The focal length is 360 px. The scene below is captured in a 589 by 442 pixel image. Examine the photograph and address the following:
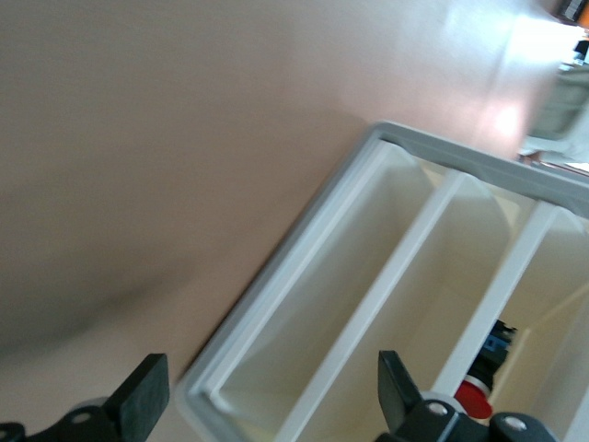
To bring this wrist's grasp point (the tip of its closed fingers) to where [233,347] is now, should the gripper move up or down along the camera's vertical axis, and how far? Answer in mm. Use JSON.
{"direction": "down", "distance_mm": 28}

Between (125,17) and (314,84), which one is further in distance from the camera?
(314,84)

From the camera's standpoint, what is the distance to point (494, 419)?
0.320 feet

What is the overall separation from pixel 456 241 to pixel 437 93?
17.5 cm

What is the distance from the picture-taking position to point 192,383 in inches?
10.14

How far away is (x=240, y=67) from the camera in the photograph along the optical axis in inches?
7.13

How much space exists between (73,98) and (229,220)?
115mm

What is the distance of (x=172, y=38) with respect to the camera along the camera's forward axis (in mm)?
148

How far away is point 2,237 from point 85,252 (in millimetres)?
33

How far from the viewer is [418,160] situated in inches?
11.90

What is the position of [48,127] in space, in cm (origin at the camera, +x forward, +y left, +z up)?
(12.8, 9.0, 3.5)

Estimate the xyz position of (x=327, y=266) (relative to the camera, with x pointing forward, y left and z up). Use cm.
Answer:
(29.7, -2.5, -3.5)

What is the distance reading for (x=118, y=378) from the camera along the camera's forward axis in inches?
8.54

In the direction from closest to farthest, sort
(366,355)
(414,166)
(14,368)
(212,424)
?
(14,368) → (212,424) → (366,355) → (414,166)

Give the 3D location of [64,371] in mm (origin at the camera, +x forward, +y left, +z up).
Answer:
(183, 121, -76)

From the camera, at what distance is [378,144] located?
301mm

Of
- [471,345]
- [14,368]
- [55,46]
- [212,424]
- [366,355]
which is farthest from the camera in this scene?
[366,355]

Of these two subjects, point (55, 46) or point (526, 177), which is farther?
point (526, 177)

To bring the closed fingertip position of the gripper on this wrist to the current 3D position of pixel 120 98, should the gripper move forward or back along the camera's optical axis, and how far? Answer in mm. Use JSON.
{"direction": "back", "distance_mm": 21}

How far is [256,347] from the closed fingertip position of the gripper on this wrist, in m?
0.12

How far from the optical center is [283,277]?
0.27 meters

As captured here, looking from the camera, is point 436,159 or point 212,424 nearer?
point 212,424

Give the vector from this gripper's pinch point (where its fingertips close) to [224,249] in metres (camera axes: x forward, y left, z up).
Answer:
(0.074, 0.039, 0.046)

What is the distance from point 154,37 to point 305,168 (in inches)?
5.69

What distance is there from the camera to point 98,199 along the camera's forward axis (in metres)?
0.15

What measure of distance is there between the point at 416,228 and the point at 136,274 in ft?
0.62

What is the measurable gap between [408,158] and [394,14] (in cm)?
11.0
